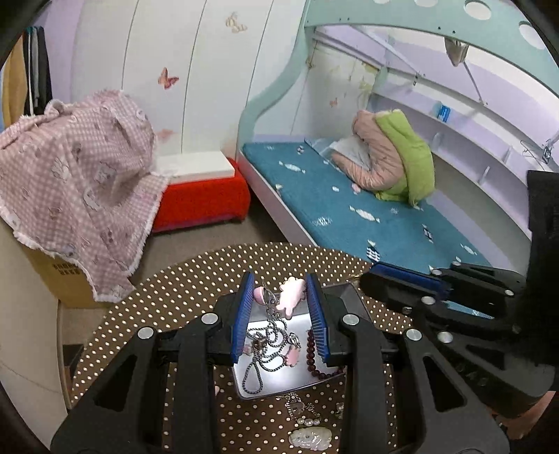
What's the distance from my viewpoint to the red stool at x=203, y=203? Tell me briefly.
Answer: Around 1134 mm.
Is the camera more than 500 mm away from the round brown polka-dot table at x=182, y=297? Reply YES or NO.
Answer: NO
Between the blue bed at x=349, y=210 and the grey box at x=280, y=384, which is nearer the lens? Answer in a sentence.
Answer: The grey box is nearer the lens.
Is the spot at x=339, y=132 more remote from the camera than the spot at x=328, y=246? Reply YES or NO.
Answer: YES
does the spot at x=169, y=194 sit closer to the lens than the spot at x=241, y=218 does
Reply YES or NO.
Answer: YES
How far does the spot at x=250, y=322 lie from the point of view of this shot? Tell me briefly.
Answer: Close to 229 mm.
